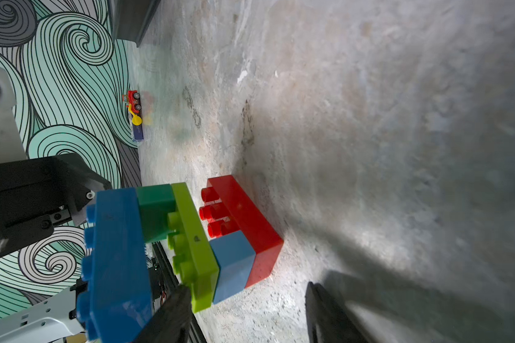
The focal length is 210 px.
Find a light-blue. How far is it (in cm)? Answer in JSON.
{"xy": [232, 266], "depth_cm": 9.5}
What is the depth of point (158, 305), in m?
0.422
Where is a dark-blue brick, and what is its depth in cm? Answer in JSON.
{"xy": [117, 266], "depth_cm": 8.7}
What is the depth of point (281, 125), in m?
0.095
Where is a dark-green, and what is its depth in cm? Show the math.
Location: (155, 215)
Endpoints: (154, 185), (162, 239)
Size in the image = √((162 − 154)² + (239 − 185)²) = 55 px
Actual size ≈ 3.2 cm
Distance = focal length × actual size ÷ size in the image = 210 × 3.2 ÷ 55 = 12.2 cm
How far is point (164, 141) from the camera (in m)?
0.271
